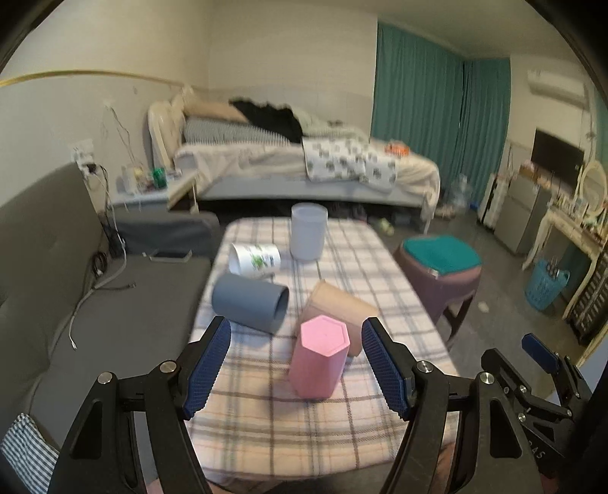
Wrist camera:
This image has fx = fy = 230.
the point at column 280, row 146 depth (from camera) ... 1.44 m
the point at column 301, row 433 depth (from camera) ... 0.21 m
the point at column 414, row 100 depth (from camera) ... 2.38 m
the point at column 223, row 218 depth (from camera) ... 1.67 m
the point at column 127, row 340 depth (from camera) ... 0.48 m
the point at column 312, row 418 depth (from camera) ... 0.23 m
